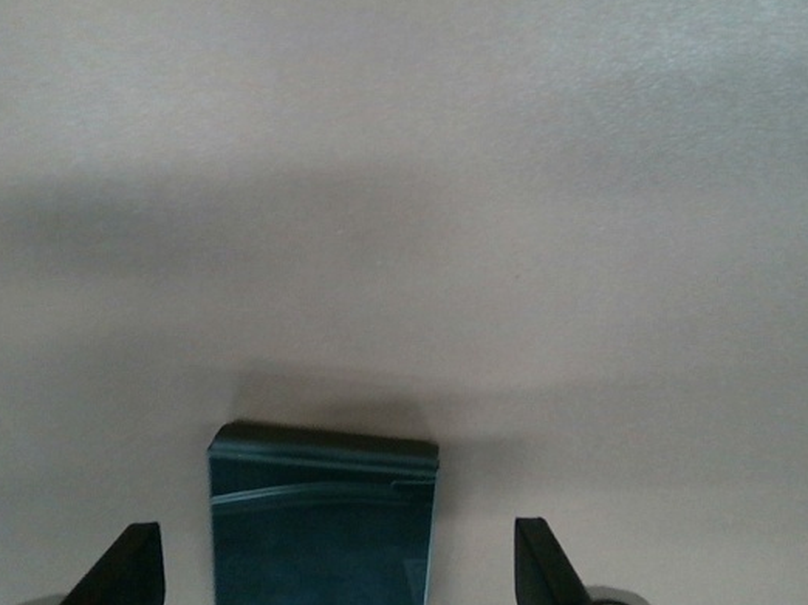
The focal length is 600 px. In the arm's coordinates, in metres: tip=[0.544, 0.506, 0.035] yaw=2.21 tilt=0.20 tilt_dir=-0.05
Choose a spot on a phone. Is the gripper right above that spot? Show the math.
Phone: pixel (324, 553)
Going straight down, the gripper lands at: (350, 493)
Gap right in the picture ≈ -0.009 m
Gap up in the picture ≈ -0.022 m
Picture right, in the arm's axes = (cos(yaw), sin(yaw)) = (cos(2.21), sin(2.21)) = (-0.597, 0.803)
Picture up, in the arm's axes = (-sin(yaw), cos(yaw)) = (-0.803, -0.597)
Move = gap right × picture right + gap up × picture up = -0.009 × (-0.597, 0.803) + (-0.022) × (-0.803, -0.597) = (0.023, 0.006) m
New position = tip + move = (0.544, 0.506) + (0.023, 0.006) = (0.567, 0.512) m
Distance to move = √(0.023² + 0.006²) = 0.024 m
Lined up (within 0.02 m)? 0.024 ≥ 0.02, so no
